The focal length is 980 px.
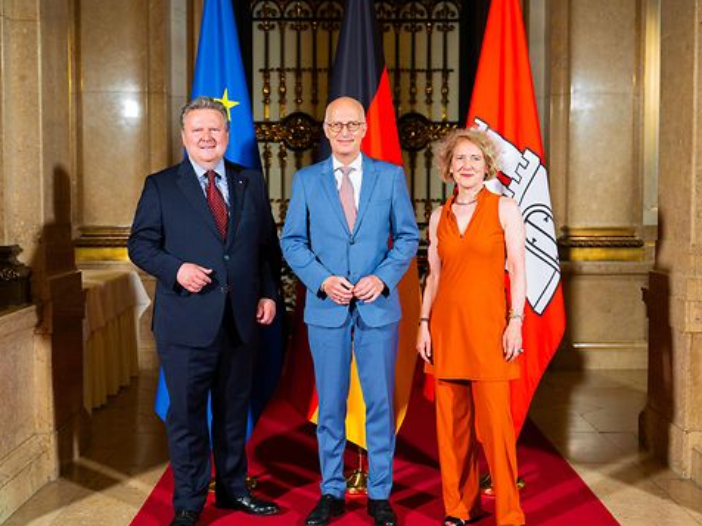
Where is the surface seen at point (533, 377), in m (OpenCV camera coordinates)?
(0.95, 0.60, 5.13)

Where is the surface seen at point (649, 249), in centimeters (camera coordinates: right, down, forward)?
(285, -13, 931)

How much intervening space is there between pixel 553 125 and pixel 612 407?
117 inches

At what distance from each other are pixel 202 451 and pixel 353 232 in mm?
1194

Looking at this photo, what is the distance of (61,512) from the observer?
475 centimetres

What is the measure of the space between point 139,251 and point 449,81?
650 centimetres

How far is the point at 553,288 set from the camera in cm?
509

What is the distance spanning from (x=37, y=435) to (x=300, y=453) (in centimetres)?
153

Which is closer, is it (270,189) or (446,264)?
(446,264)

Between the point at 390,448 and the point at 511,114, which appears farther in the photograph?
the point at 511,114

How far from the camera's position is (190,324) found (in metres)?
4.26

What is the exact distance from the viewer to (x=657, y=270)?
19.0ft

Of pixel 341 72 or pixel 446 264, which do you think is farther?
pixel 341 72

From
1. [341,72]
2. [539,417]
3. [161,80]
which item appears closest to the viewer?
[341,72]

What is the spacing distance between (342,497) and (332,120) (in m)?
1.71

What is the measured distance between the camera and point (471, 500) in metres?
4.47

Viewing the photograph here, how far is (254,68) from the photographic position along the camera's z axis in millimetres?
10092

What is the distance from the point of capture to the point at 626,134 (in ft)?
29.9

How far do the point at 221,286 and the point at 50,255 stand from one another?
5.19 ft

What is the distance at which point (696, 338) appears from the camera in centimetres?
528

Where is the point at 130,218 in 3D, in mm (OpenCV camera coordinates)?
(-2042, -410, 9150)

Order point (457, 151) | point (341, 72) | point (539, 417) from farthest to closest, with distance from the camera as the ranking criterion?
1. point (539, 417)
2. point (341, 72)
3. point (457, 151)

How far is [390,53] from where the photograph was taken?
1027cm
